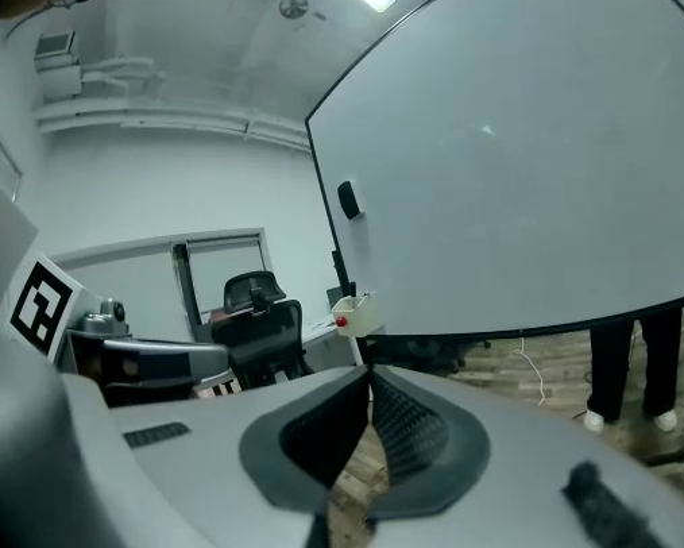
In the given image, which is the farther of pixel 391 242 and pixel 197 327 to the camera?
pixel 197 327

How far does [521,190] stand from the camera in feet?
0.89

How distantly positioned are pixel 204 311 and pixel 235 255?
617 mm

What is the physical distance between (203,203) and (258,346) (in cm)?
152.2

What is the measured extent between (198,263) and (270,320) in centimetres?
121.4

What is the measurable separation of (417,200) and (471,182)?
0.434 feet

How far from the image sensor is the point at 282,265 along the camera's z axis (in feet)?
7.20

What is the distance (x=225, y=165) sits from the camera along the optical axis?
190.1cm

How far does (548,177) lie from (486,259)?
19.9 cm

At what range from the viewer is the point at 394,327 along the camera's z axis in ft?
1.89

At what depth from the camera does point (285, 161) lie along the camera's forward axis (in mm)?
2361

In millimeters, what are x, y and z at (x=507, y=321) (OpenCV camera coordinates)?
(338, 103, 333)

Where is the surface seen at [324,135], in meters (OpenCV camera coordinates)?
(-0.076, -0.501, 0.659)

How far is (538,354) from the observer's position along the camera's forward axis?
1.17m

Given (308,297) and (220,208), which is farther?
(308,297)

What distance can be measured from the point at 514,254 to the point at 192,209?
90.07 inches

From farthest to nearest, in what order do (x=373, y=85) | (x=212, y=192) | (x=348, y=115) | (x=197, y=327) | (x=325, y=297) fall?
(x=325, y=297) → (x=212, y=192) → (x=197, y=327) → (x=348, y=115) → (x=373, y=85)

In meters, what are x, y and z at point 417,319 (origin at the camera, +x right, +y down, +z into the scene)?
(0.198, 0.122, 0.510)

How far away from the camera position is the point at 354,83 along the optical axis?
0.51m

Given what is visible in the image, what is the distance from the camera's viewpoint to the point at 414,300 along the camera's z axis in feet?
1.66

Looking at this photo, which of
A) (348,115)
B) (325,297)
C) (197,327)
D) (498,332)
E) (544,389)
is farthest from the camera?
(325,297)

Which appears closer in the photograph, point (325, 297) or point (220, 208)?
point (220, 208)

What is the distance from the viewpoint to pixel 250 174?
2065 millimetres
